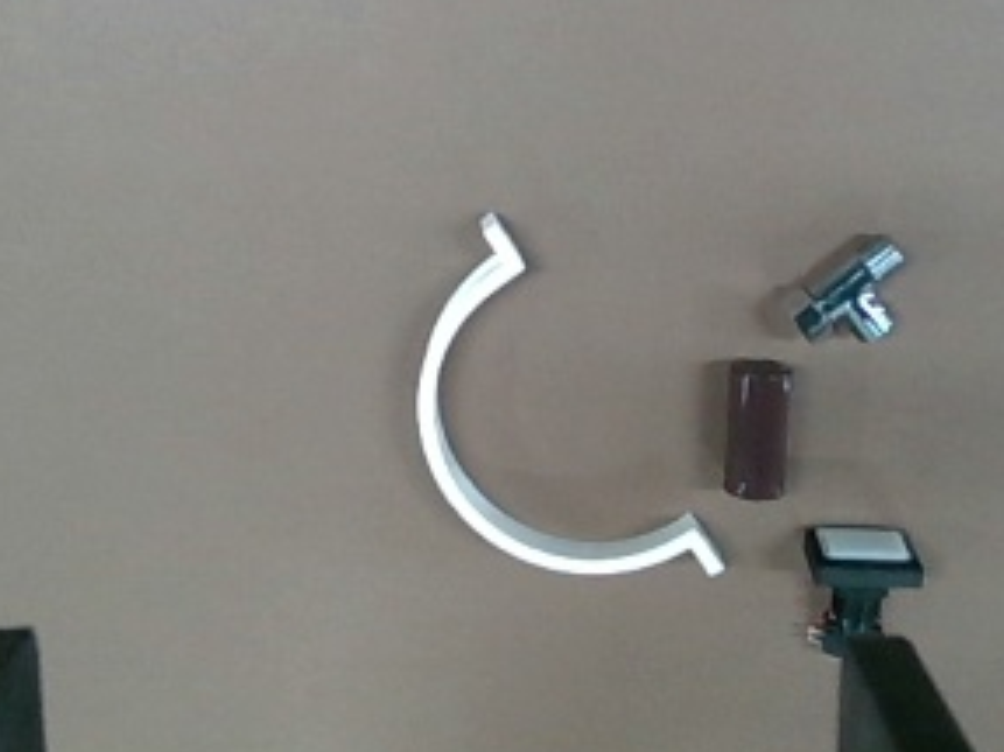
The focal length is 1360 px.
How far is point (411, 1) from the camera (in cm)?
62.6
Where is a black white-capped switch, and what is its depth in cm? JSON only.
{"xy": [865, 561], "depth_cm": 63.4}
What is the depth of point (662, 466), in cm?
65.7
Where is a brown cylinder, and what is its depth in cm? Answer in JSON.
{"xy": [757, 431], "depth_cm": 62.6}
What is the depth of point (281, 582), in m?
0.666
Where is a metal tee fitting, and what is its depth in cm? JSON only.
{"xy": [848, 292], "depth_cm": 62.5}
